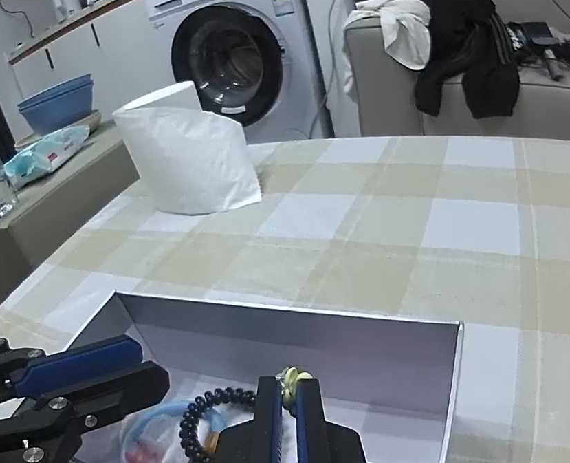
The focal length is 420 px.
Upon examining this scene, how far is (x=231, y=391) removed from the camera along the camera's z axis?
205 mm

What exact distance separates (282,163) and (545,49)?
3.054 ft

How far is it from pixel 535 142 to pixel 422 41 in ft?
2.325

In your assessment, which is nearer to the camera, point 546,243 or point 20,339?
point 546,243

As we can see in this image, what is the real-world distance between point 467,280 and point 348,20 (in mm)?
1038

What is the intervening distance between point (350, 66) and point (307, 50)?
0.248 metres

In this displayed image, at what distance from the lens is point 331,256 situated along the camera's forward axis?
1.020 ft

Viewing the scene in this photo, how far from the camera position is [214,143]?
16.81 inches

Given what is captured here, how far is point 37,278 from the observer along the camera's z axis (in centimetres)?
39.6

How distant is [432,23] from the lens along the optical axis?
1056 millimetres

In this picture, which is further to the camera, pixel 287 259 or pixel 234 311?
pixel 287 259

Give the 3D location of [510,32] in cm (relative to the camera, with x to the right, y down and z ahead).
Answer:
(71.3, -66.2, 112.0)

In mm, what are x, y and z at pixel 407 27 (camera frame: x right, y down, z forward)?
(308, -531, 971)

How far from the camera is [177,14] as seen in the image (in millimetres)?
1363

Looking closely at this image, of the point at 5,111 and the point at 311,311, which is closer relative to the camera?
the point at 311,311

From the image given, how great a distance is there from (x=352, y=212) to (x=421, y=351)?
0.209m

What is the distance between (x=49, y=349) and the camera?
0.291m

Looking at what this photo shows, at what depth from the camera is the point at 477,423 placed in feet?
0.556

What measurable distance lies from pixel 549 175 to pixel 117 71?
1791 millimetres

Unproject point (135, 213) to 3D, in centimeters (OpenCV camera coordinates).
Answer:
(-17.2, -2.3, 46.8)

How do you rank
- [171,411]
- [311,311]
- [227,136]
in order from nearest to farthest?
[311,311], [171,411], [227,136]

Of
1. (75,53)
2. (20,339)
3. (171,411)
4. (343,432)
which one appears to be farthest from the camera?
(75,53)

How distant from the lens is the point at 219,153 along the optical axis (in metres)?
0.425
